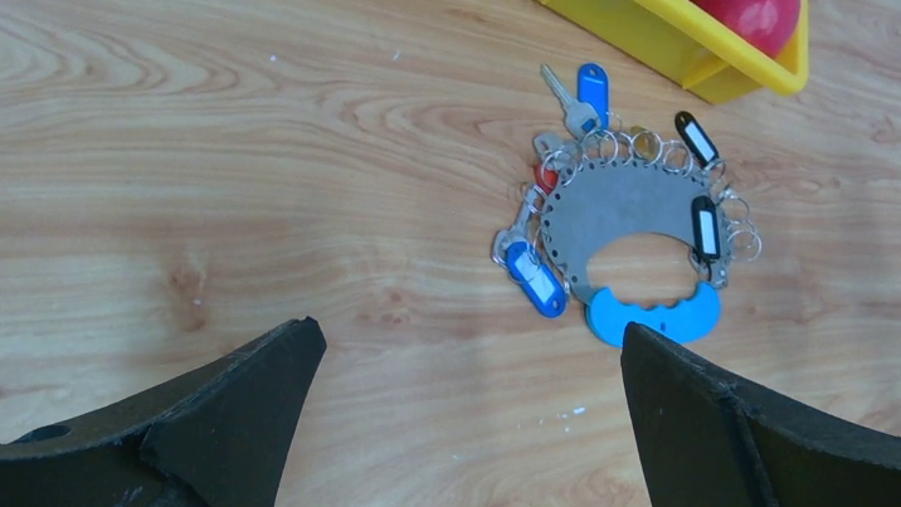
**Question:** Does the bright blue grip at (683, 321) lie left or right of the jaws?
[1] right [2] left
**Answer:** 1

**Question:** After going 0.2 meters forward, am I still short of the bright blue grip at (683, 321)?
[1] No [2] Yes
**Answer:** 1

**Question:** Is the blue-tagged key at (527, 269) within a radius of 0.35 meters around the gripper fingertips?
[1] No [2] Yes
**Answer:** 2

